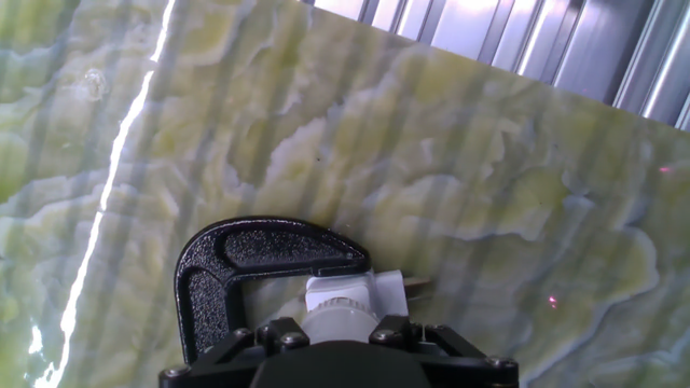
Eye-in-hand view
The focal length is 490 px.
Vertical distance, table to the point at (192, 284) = 0.016 meters
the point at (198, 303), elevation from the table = 0.016 meters
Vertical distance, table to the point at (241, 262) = 0.017 meters
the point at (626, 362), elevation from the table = 0.000 meters
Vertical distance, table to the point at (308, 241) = 0.019 meters
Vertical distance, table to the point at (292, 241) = 0.018 meters
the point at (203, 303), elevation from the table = 0.016 meters
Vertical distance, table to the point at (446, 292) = 0.000 meters
